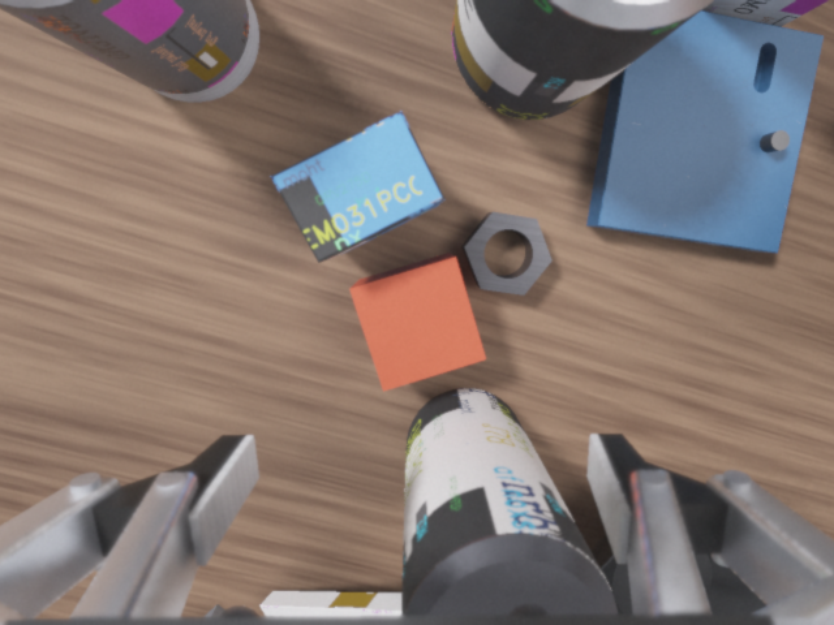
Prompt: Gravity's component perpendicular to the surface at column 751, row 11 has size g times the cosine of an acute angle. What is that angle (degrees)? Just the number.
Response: 90

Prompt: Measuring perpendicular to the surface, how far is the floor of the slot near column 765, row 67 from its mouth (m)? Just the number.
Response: 0.01

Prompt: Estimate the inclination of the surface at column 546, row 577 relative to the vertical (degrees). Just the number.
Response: 90

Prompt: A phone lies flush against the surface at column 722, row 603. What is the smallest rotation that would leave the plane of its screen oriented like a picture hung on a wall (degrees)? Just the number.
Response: 59

